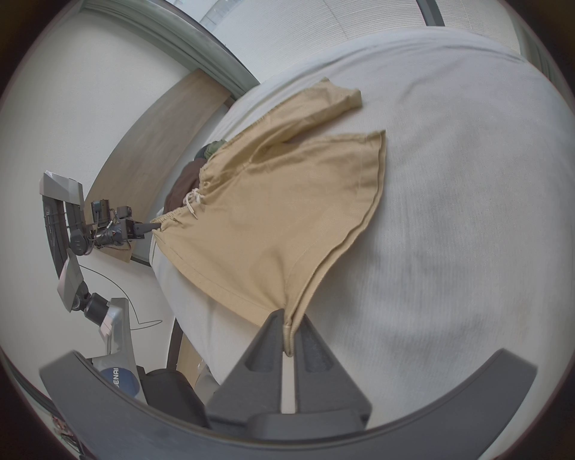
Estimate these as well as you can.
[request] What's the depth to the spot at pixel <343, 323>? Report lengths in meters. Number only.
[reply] 0.112
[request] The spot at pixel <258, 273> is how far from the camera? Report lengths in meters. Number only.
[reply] 0.159
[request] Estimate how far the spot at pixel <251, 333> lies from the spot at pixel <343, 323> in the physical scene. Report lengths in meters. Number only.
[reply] 0.108
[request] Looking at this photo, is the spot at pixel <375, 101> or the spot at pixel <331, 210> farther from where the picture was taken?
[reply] spot at pixel <375, 101>
